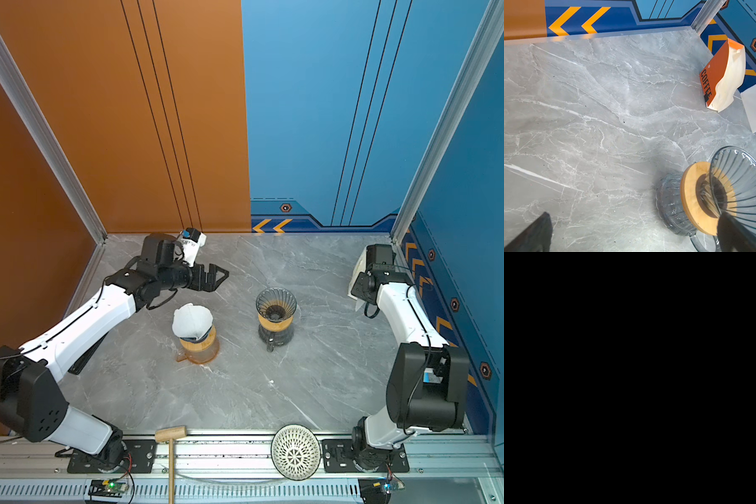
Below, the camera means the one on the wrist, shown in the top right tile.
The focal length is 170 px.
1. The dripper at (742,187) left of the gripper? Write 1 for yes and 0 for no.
0
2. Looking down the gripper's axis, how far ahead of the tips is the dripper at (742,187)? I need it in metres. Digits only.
0.130
